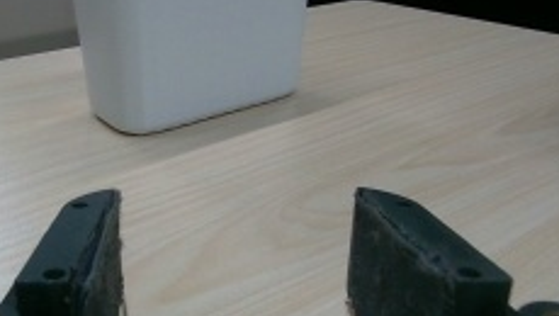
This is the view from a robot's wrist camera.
As the crow flies, the cup @ <190, 15> to pixel <115, 69> is 51 mm.
As the crow flies, pixel <239, 166> to pixel <137, 27> is 92 mm.
As the crow flies, pixel <404, 134> to pixel <227, 205> is 135 mm.
As the crow flies, pixel <171, 307> to pixel <105, 71> is 166 mm.
The depth at pixel <115, 69> is 289 mm.
Between pixel <171, 307> and pixel <239, 166>, the lens is nearest to pixel <171, 307>.
Of pixel <404, 134> and pixel <137, 27>, the more remote from the camera is pixel <404, 134>.
Of pixel <227, 205> and pixel <105, 71>, the one nearer the lens is pixel <227, 205>.
